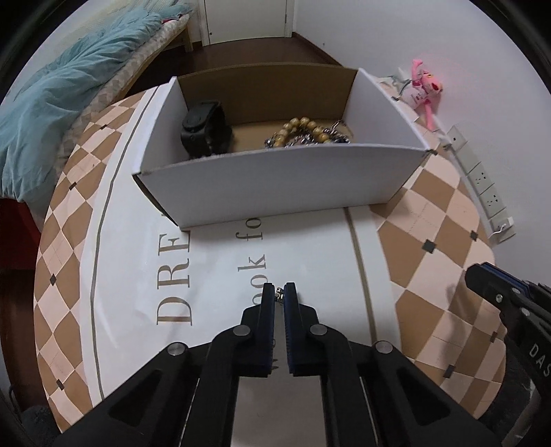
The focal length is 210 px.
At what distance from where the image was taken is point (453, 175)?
191mm

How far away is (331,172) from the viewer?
0.12m

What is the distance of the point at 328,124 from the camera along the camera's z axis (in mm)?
203

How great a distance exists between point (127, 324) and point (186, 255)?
0.07 meters

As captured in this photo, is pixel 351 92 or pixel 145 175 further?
pixel 351 92

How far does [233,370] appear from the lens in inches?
2.22

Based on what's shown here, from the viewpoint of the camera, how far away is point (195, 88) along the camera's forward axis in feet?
0.48

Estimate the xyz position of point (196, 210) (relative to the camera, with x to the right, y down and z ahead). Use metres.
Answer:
(-0.054, -0.015, 0.134)

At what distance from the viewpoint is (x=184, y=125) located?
124 millimetres

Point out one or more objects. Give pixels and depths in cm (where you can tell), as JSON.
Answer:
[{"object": "wooden bead bracelet", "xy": [303, 129]}, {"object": "white printed cloth", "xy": [214, 275], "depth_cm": 14.0}, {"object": "black watch", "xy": [203, 129], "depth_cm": 12.7}, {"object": "white cardboard box", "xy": [276, 179], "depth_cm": 11.7}]

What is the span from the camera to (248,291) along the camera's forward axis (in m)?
0.14

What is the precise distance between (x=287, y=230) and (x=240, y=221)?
0.04m

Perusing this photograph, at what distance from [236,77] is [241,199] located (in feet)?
0.39

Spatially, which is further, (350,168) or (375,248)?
(375,248)

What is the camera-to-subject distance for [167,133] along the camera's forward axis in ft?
0.41

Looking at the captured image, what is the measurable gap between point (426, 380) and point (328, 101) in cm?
23.4

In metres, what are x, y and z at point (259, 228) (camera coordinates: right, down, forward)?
(-0.013, -0.004, 0.155)

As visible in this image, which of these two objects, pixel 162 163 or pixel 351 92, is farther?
pixel 351 92
